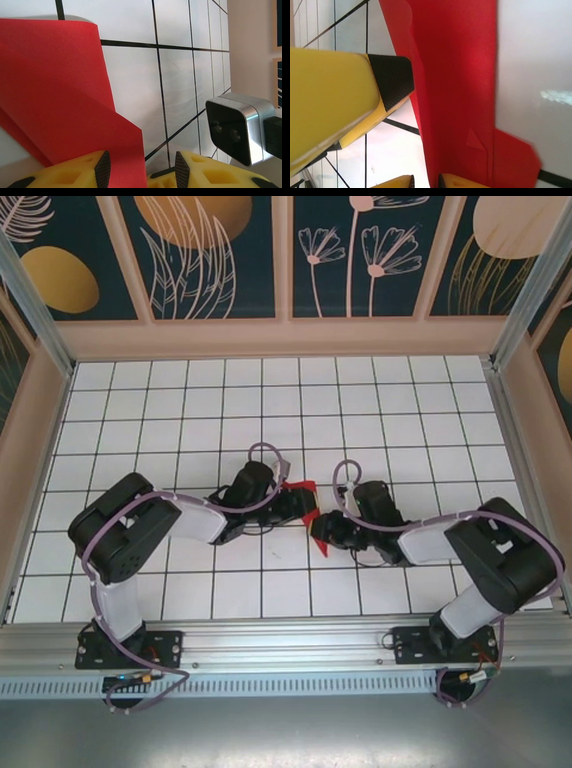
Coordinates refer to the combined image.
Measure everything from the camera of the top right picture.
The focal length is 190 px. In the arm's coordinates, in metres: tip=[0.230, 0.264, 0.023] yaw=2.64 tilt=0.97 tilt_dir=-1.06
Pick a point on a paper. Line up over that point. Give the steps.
Paper: pixel (461, 68)
Spot straight below the gripper: (430, 183)
Error right in the image ≈ 0.014 m
Error up in the image ≈ 0.055 m
Image right, in the arm's axes = (cos(yaw), sin(yaw)) = (cos(2.64), sin(2.64)) = (-0.877, 0.481)
Image up, in the arm's axes = (-sin(yaw), cos(yaw)) = (-0.481, -0.877)
Move = error right · image right + error up · image up = 0.014 · (-0.877, 0.481) + 0.055 · (-0.481, -0.877) = (-0.039, -0.042) m
Goal = tip + move = (0.230, 0.264) + (-0.039, -0.042) = (0.191, 0.222) m
Length of the move = √((-0.039)² + (-0.042)²) = 0.057 m
Lined up to begin with (within 0.02 m)? 0.057 ≥ 0.02, so no
